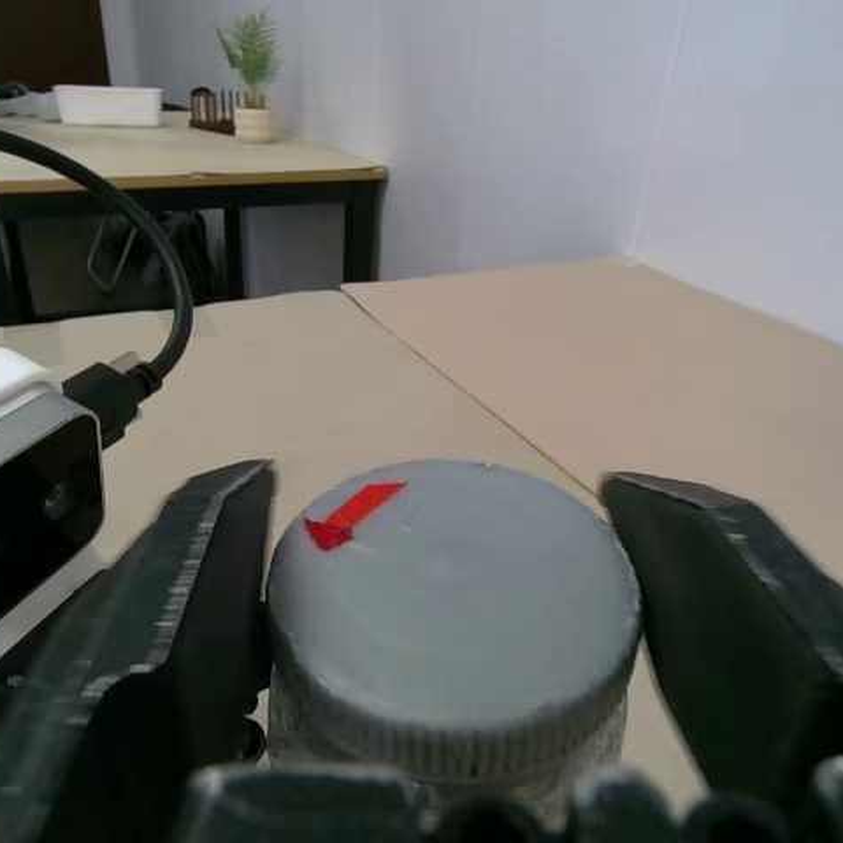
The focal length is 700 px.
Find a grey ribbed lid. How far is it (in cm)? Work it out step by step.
Position in the image: (453, 645)
Edge pixels: (273, 619), (638, 619)
Apparent span = 638 - 273 = 365 px
Real span ≈ 4.2 cm
Distance from the camera = focal length · real span / apparent span = 700 · 4.2 / 365 = 8.1 cm
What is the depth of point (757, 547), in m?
0.07
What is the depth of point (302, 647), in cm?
7.6
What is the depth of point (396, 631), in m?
0.08
